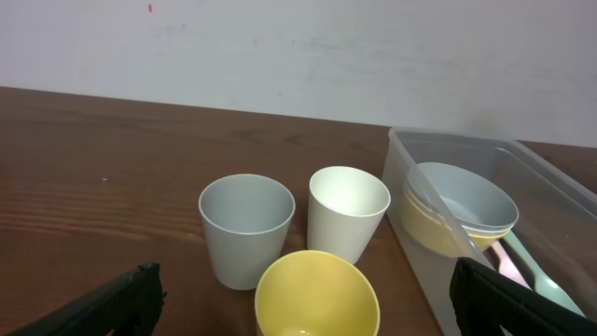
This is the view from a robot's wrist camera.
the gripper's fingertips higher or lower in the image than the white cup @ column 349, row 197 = lower
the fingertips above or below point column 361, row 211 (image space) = below
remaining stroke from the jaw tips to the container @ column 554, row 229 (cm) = 20
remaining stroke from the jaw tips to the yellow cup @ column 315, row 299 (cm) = 9
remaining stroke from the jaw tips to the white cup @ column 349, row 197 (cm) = 21
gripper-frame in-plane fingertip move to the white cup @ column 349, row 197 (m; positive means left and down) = [-0.05, 0.10]
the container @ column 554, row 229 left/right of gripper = right
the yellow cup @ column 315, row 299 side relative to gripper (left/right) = right
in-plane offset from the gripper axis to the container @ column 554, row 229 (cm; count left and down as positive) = [-28, 13]
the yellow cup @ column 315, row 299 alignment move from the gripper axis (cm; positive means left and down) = [-1, 11]
